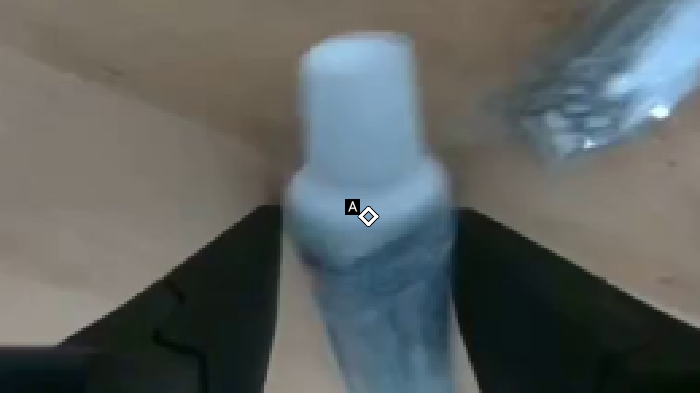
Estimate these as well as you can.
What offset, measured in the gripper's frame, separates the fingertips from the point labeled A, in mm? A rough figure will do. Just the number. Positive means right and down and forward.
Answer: (-2, -7, -7)
